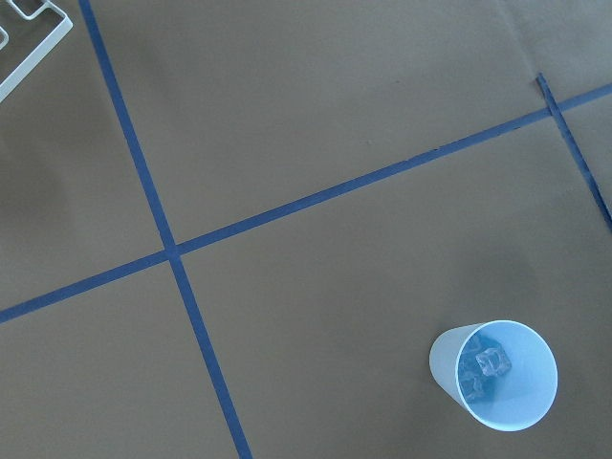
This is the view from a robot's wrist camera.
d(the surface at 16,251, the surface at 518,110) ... 486 mm
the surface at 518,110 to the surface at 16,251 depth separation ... 64 mm
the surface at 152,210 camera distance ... 397 mm
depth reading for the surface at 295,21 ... 440 mm
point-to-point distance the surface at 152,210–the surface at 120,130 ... 81 mm
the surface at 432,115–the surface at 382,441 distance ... 305 mm
